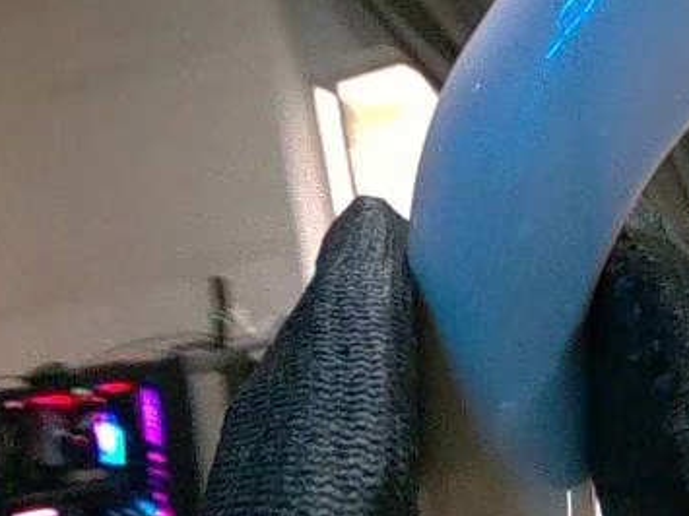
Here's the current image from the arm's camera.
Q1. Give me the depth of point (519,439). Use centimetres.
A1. That's 8.2 centimetres.

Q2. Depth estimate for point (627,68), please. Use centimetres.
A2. Roughly 6.7 centimetres.

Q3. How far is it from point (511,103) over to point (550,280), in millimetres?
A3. Roughly 18 millimetres in a straight line.

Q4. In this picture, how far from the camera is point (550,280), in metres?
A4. 0.075 metres from the camera.

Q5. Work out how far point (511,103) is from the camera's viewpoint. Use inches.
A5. 2.8 inches, roughly.

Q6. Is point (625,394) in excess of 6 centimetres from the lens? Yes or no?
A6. yes

